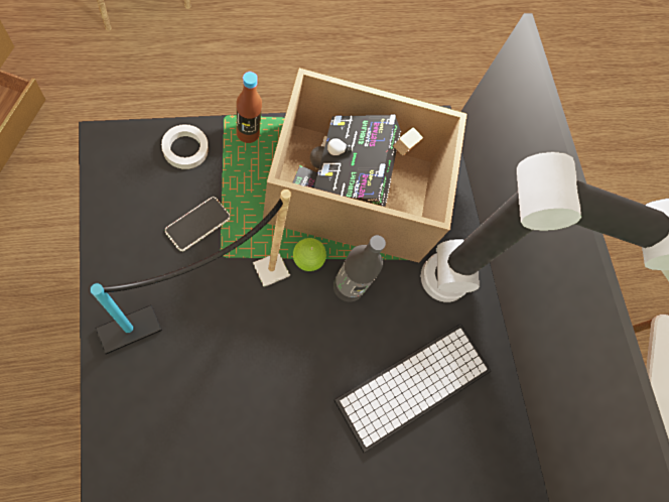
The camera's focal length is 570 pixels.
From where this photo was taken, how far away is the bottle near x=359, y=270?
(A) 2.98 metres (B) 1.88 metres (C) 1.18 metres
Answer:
C
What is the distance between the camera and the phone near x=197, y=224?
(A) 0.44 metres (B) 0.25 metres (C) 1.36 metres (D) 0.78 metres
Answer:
C
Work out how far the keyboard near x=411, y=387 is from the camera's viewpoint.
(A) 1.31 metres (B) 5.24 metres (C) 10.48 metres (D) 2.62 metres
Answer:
A
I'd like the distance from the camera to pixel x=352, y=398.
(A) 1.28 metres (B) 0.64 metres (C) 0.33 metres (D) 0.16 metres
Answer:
A
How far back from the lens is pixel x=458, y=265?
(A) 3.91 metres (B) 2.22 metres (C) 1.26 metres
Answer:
C
